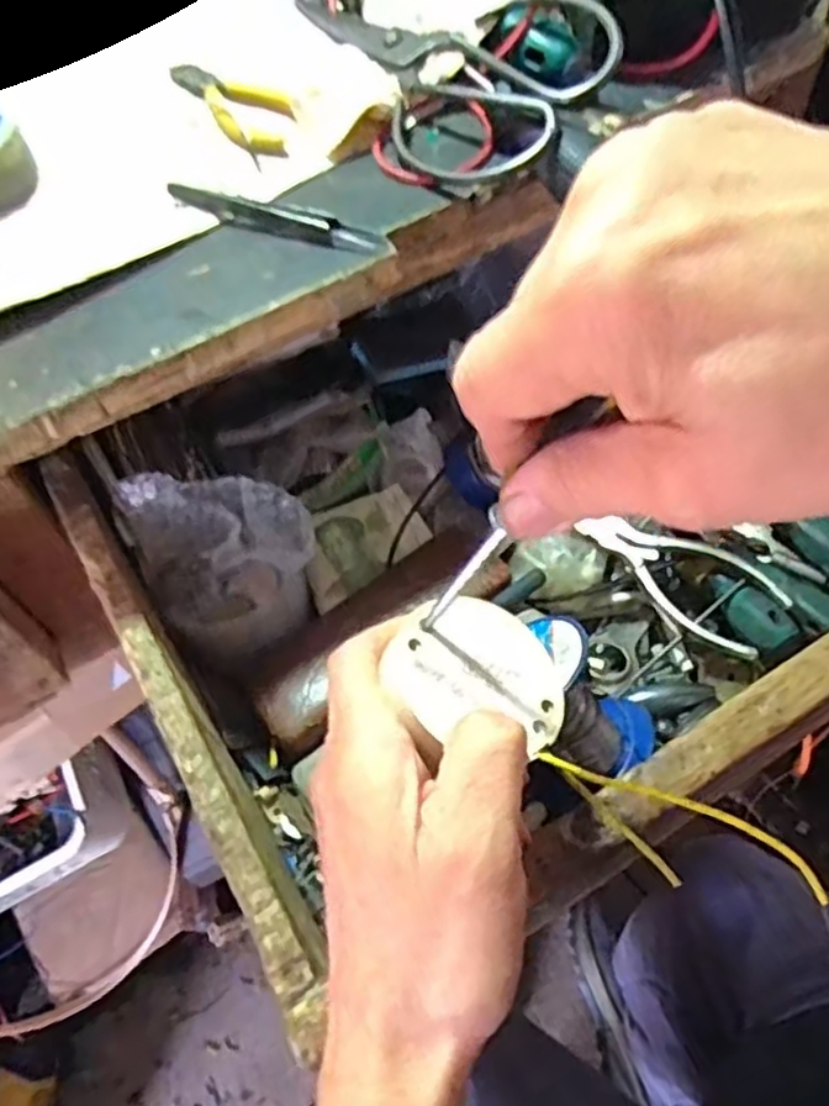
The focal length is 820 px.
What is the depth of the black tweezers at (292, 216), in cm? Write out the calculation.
Opposite edges: (172, 197), (391, 244)
Real size across the view ≈ 9.8 cm
Size in the image = √((391 - 172)² + (244 - 197)²) = 224 px
Depth = focal length · real size / size in the image = 820 · 9.8 / 224 = 35.9 cm
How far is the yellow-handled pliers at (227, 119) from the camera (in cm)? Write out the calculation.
Opposite edges: (193, 65), (286, 158)
Real size across the view ≈ 6.7 cm
Size in the image = √((286 - 193)² + (158 - 65)²) = 132 px
Depth = focal length · real size / size in the image = 820 · 6.7 / 132 = 41.6 cm
